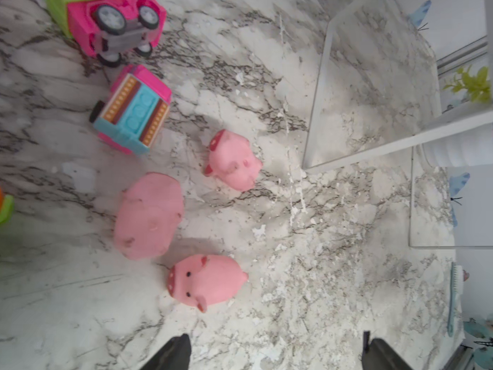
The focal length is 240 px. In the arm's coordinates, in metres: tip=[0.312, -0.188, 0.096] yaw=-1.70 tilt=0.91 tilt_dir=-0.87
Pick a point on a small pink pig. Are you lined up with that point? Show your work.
Small pink pig: pixel (206, 279)
Where the gripper would land if it went straight down: (187, 307)
Offset right in the picture ≈ -0.001 m
Offset up in the picture ≈ 0.020 m
Picture right, in the arm's axes = (cos(yaw), sin(yaw)) = (cos(-1.70), sin(-1.70)) = (-0.129, -0.992)
Picture up, in the arm's axes = (-sin(yaw), cos(yaw)) = (0.992, -0.129)
Move = offset right × picture right + offset up × picture up = -0.001 × (-0.129, -0.992) + 0.020 × (0.992, -0.129) = (0.020, -0.002) m
Goal = tip + move = (0.312, -0.188) + (0.020, -0.002) = (0.332, -0.190) m
Distance to move = √(0.020² + (-0.002)²) = 0.02010 m
Lined up (within 0.02 m)? 0.02010 ≥ 0.02, so no
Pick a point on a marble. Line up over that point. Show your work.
Marble: pixel (56, 322)
Where the gripper would land if it went straight down: (187, 307)
Offset right in the picture ≈ -0.068 m
Offset up in the picture ≈ 0.003 m
Picture right, in the arm's axes = (cos(yaw), sin(yaw)) = (cos(-1.70), sin(-1.70)) = (-0.129, -0.992)
Picture up, in the arm's axes = (-sin(yaw), cos(yaw)) = (0.992, -0.129)
Move = offset right × picture right + offset up × picture up = -0.068 × (-0.129, -0.992) + 0.003 × (0.992, -0.129) = (0.012, 0.067) m
Goal = tip + move = (0.312, -0.188) + (0.012, 0.067) = (0.324, -0.121) m
Distance to move = √(0.012² + 0.067²) = 0.068 m
Lined up before the move (within 0.02 m)? 0.068 ≥ 0.02, so no
